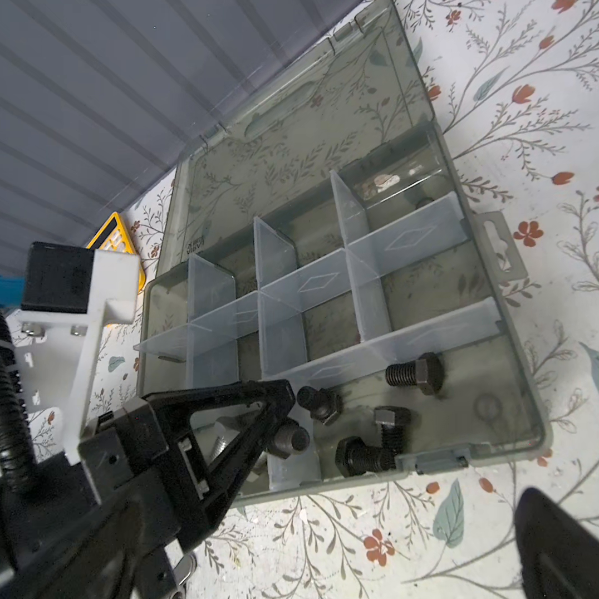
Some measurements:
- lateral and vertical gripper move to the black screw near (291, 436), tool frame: 2.0 cm left, 7.9 cm down
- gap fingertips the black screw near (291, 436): 12.7 cm
